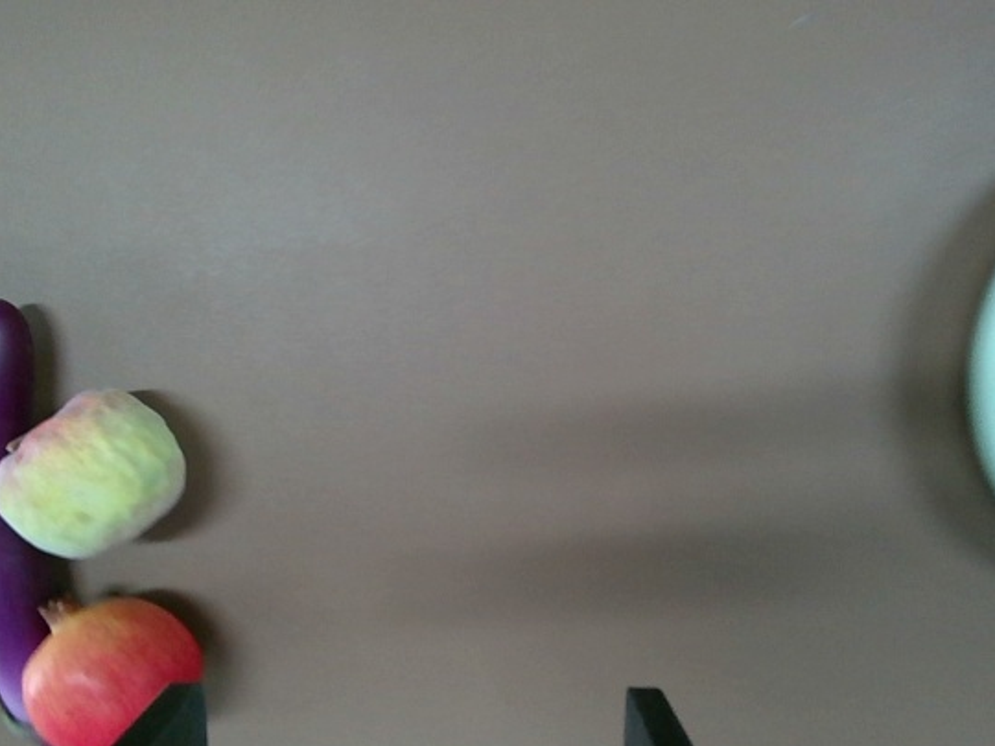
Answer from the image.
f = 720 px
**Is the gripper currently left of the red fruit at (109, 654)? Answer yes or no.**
no

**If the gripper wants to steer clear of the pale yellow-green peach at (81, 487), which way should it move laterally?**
right

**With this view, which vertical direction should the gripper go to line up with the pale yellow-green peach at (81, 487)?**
up

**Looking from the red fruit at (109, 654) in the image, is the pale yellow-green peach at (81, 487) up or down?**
up

